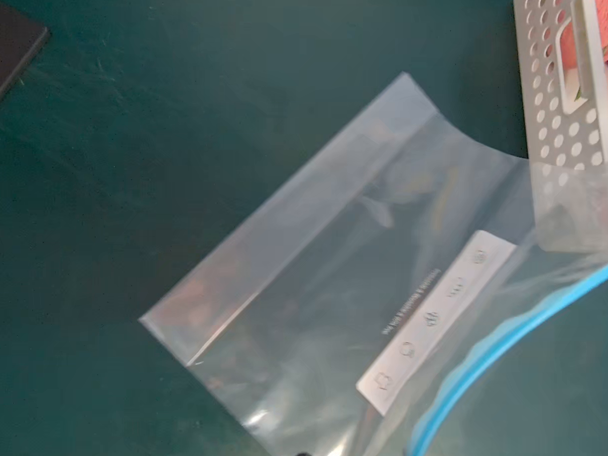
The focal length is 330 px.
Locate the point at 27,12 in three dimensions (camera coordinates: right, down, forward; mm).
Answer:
(-179, -132, 270)

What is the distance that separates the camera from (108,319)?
22.4 centimetres

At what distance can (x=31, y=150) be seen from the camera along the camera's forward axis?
0.249 m

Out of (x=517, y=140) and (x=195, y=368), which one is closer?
(x=195, y=368)

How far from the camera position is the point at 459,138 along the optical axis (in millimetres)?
262

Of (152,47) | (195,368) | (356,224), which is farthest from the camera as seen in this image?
(152,47)

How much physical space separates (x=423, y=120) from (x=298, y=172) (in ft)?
0.359

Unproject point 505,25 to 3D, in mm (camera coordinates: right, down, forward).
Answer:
(185, -172, 296)

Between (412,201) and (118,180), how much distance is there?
19.9cm

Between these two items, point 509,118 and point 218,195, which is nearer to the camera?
point 218,195

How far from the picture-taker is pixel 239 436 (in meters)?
0.210

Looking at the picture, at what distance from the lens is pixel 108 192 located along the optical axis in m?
0.244

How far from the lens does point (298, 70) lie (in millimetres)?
272

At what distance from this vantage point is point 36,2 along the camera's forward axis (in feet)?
0.893

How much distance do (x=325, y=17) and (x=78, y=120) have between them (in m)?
0.191

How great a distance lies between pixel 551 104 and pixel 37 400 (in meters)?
0.389

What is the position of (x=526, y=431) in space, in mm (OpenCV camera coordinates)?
(167, 143, 215)

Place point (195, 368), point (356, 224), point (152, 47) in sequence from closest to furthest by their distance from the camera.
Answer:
point (195, 368) → point (356, 224) → point (152, 47)

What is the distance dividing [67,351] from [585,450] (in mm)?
367

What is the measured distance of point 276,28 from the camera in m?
0.279

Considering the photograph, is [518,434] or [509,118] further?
[509,118]

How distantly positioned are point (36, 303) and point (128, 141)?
10.9cm

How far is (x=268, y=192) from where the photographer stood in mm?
248
